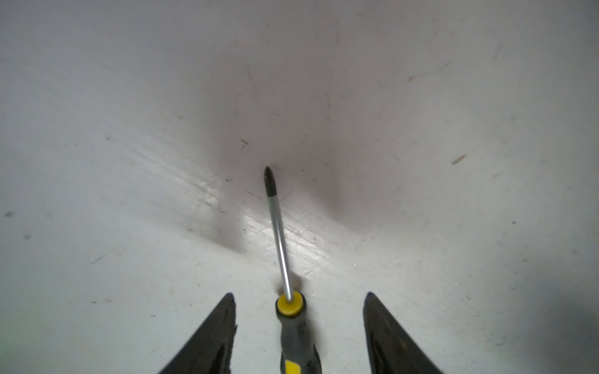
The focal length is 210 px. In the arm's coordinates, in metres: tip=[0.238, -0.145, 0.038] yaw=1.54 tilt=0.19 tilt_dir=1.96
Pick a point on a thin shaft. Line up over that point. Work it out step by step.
Thin shaft: at (269, 178)
Going straight down, the gripper lands at: (291, 263)
Gap right in the picture ≈ -0.009 m
Gap up in the picture ≈ 0.048 m
Picture right, in the arm's axes = (cos(yaw), sin(yaw)) = (cos(1.54), sin(1.54)) = (0.031, 1.000)
Picture up, in the arm's axes = (-sin(yaw), cos(yaw)) = (-1.000, 0.031)
Move = gap right × picture right + gap up × picture up = -0.009 × (0.031, 1.000) + 0.048 × (-1.000, 0.031) = (-0.048, -0.008) m
Goal = tip + move = (0.238, -0.145) + (-0.048, -0.008) = (0.190, -0.153) m
Length of the move = √((-0.048)² + (-0.008)²) = 0.049 m
Lined up to begin with (within 0.02 m)? 0.049 ≥ 0.02, so no
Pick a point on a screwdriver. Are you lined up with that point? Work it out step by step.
Screwdriver: at (300, 360)
Going straight down, the gripper lands at: (291, 263)
Gap right in the picture ≈ 0.003 m
Gap up in the picture ≈ -0.055 m
Picture right, in the arm's axes = (cos(yaw), sin(yaw)) = (cos(1.54), sin(1.54)) = (0.031, 1.000)
Picture up, in the arm's axes = (-sin(yaw), cos(yaw)) = (-1.000, 0.031)
Move = gap right × picture right + gap up × picture up = 0.003 × (0.031, 1.000) + (-0.055) × (-1.000, 0.031) = (0.055, 0.001) m
Goal = tip + move = (0.238, -0.145) + (0.055, 0.001) = (0.293, -0.144) m
Length of the move = √(0.055² + 0.001²) = 0.055 m
Lined up (within 0.02 m)? 0.055 ≥ 0.02, so no
